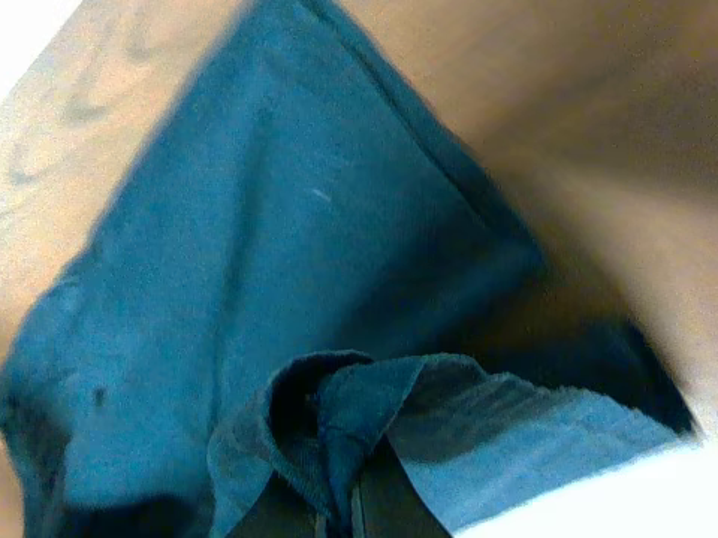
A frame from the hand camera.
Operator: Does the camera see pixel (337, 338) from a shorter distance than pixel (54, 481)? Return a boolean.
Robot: true
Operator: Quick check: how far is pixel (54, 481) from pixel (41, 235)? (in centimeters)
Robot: 22.4
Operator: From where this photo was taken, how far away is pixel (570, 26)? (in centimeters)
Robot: 23.1
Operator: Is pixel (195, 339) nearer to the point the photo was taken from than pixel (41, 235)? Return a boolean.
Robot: true
